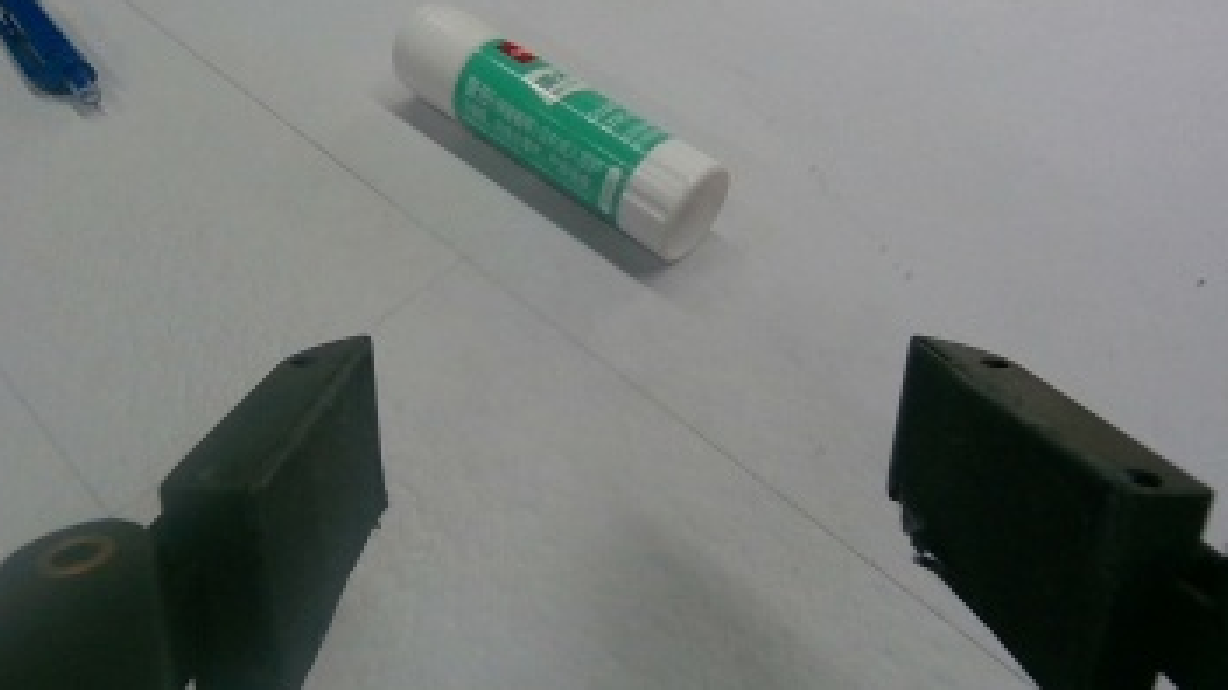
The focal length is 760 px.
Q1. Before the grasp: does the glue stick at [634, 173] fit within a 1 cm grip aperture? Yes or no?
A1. No.

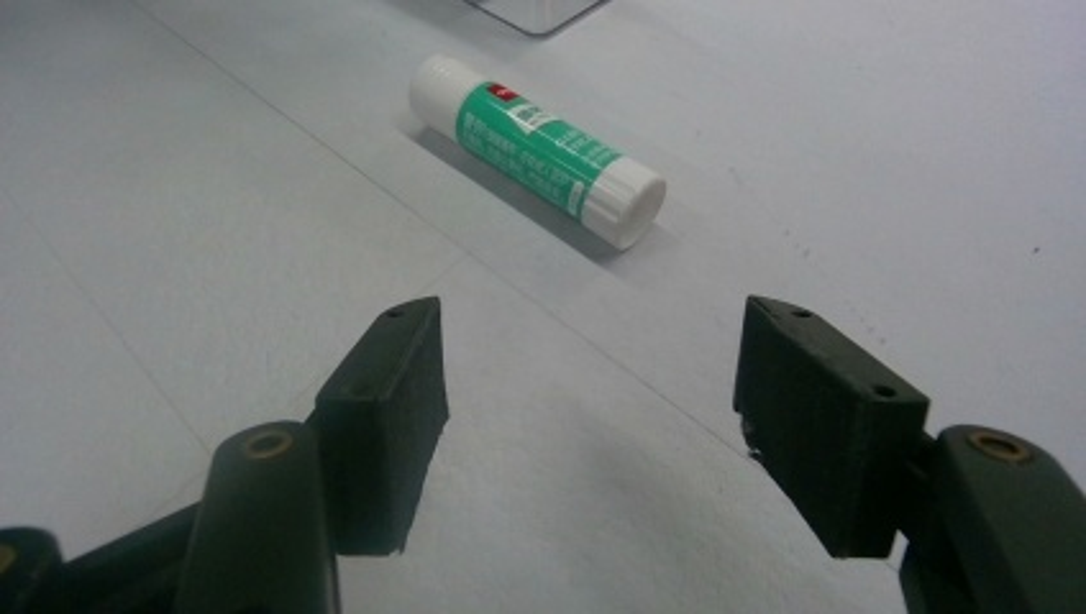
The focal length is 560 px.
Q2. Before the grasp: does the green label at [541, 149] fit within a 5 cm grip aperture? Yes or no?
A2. Yes.

